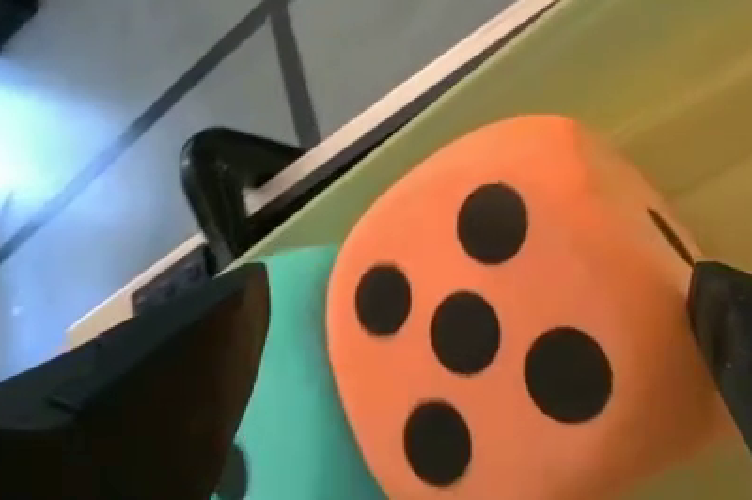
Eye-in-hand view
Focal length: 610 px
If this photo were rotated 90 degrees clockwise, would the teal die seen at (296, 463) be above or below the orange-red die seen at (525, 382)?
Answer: Above.
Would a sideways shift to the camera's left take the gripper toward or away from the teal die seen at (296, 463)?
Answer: Toward.
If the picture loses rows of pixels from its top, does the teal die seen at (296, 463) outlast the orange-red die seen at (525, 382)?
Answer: Yes.
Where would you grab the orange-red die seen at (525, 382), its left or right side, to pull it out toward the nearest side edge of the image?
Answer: Right.
